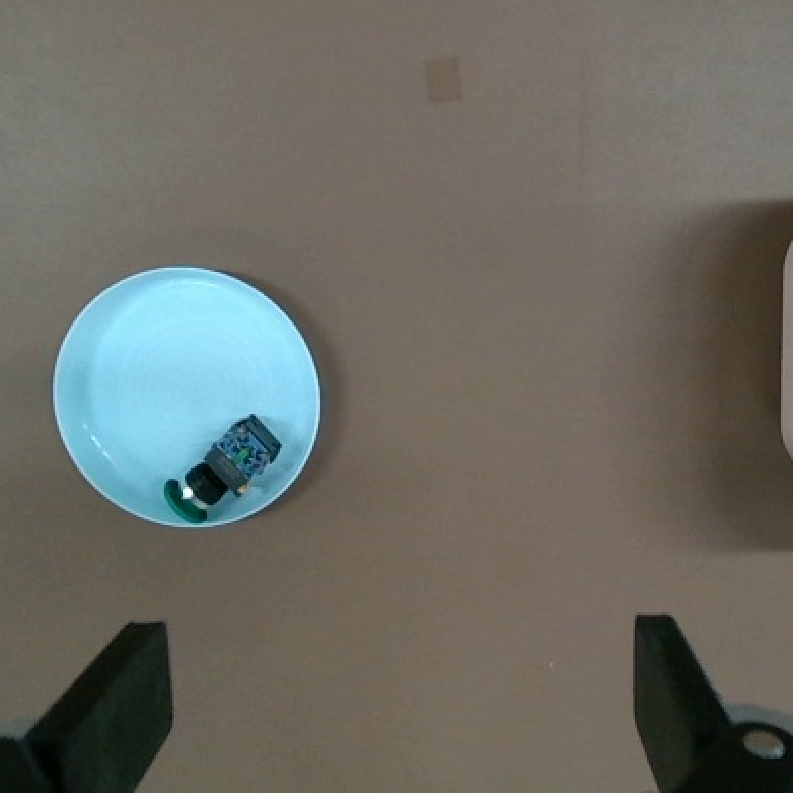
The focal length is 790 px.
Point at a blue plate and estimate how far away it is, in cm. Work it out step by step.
Position in the image: (128, 372)
Endpoints: (91, 302), (283, 494)
Size in pixels = √((283 − 91)² + (494 − 302)²) = 272 px
Physical size ≈ 18.7 cm
Distance = focal length × physical size ÷ size in pixels = 790 × 18.7 ÷ 272 = 54.3 cm
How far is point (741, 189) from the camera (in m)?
0.541
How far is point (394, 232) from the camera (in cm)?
54.5
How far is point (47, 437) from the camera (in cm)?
56.5
